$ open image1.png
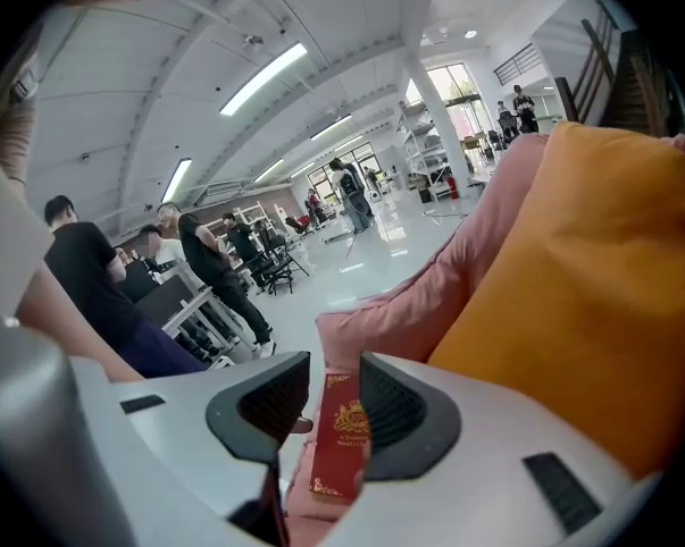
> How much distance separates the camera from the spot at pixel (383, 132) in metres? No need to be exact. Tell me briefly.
Roughly 4.1 m.
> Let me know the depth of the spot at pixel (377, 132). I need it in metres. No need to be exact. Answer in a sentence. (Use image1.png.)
The depth is 4.1 m.
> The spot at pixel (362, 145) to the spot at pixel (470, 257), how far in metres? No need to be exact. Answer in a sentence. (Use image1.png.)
My estimate is 5.5 m.
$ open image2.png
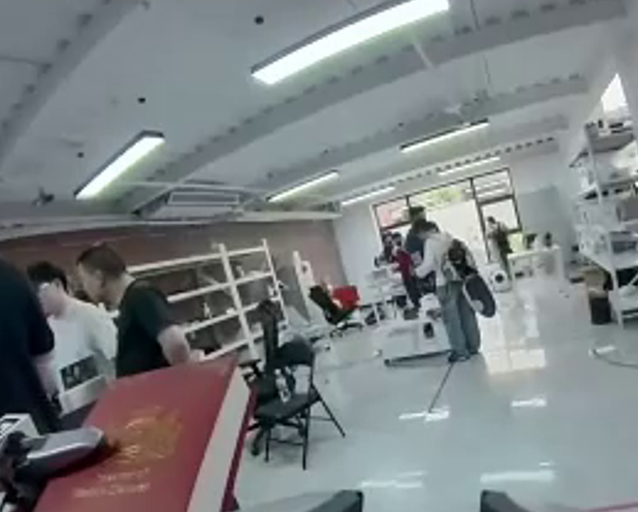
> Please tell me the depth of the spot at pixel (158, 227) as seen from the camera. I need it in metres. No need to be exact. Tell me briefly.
5.2 m or so.
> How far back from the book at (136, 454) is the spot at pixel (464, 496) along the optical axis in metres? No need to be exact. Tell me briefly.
Just about 1.2 m.
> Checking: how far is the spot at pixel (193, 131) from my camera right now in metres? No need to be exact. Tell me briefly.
Roughly 3.8 m.
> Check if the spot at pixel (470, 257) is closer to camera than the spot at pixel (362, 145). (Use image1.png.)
yes
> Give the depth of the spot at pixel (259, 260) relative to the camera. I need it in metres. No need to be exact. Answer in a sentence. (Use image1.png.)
Its depth is about 2.8 m.
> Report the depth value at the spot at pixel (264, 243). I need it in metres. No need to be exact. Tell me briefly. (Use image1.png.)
Approximately 2.6 m.
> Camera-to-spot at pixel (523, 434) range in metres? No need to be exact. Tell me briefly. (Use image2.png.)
1.8 m.
